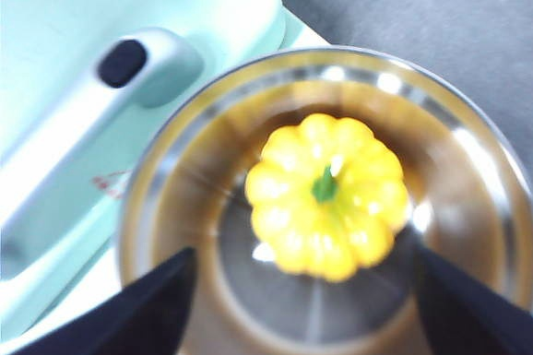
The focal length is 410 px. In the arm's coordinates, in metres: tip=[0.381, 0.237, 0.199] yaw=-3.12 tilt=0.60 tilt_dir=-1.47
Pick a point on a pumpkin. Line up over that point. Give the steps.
Pumpkin: pixel (328, 195)
Spot straight below the gripper: (311, 258)
Gap right in the picture ≈ 0.008 m
Gap up in the picture ≈ 0.028 m
Picture right, in the arm's axes = (cos(yaw), sin(yaw)) = (cos(-3.12), sin(-3.12)) = (-1.000, -0.022)
Picture up, in the arm's axes = (-sin(yaw), cos(yaw)) = (0.022, -1.000)
Move = gap right * picture right + gap up * picture up = 0.008 * (-1.000, -0.022) + 0.028 * (0.022, -1.000) = (-0.007, -0.028) m
New position = tip + move = (0.381, 0.237) + (-0.007, -0.028) = (0.374, 0.209) m
Length of the move = sqrt((-0.007)^2 + (-0.028)^2) = 0.029 m
Lined up already (within 0.02 m)? 0.029 >= 0.02, so no
